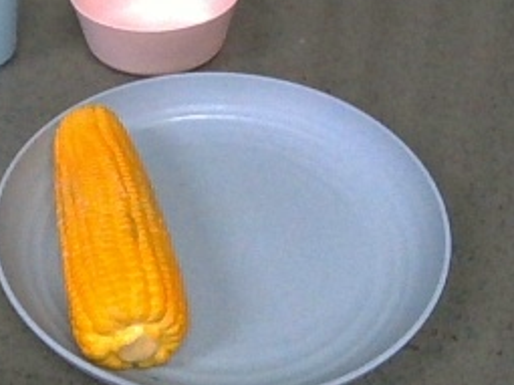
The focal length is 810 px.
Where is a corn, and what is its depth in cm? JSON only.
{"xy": [130, 317], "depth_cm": 32.8}
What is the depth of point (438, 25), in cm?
60.3
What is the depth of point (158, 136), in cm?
47.8
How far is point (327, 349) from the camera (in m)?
0.354
